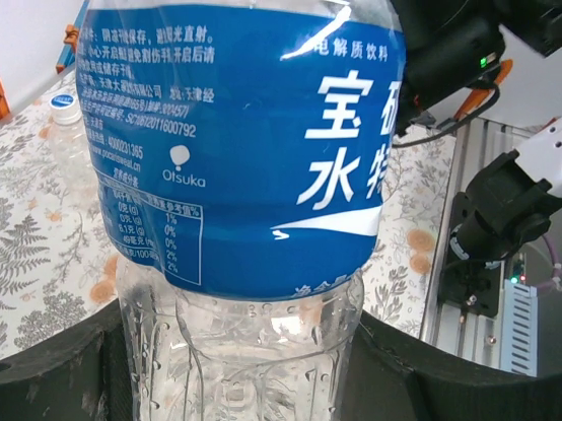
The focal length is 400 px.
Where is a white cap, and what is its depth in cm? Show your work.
Pixel: (65, 107)
Opposite edges: (61, 93), (69, 124)
Size in the image = √((69 − 61)² + (124 − 93)²) = 32 px
Actual size ≈ 3.6 cm
Distance = focal length × actual size ÷ size in the image = 400 × 3.6 ÷ 32 = 45.0 cm
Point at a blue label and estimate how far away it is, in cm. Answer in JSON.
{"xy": [240, 122], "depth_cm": 5.7}
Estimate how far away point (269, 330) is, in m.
0.084
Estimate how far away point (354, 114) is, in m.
0.061
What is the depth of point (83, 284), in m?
0.494
